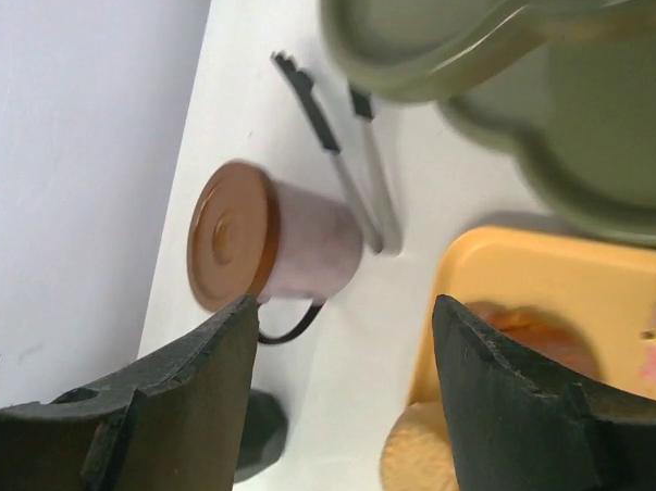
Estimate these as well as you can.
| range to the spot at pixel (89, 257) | 27 inches |
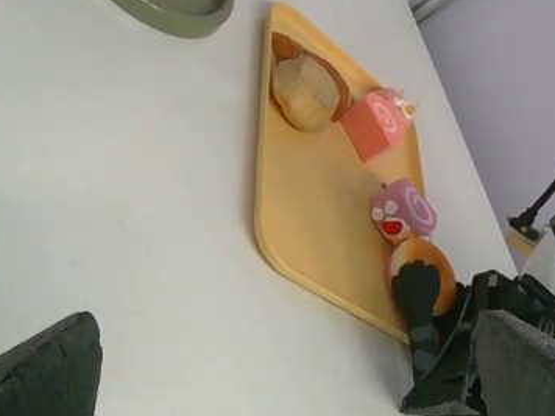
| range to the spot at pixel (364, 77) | 28 inches |
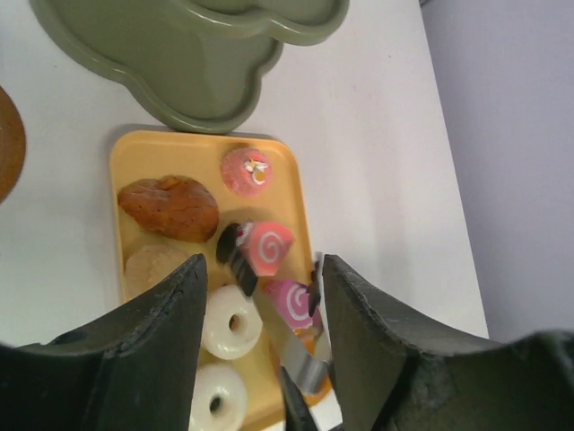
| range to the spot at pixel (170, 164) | 15 inches |
